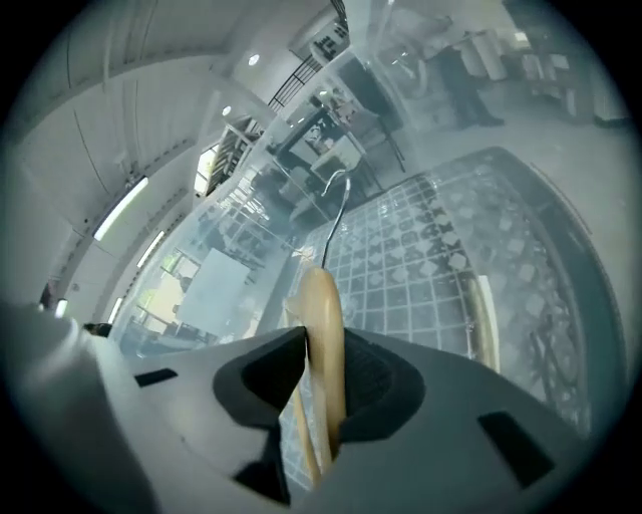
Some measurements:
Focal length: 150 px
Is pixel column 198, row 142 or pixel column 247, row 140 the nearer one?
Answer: pixel column 247, row 140
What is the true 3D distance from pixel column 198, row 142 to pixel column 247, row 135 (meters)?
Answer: 1.66
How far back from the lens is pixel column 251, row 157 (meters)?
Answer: 0.35
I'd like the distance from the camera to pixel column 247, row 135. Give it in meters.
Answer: 1.64
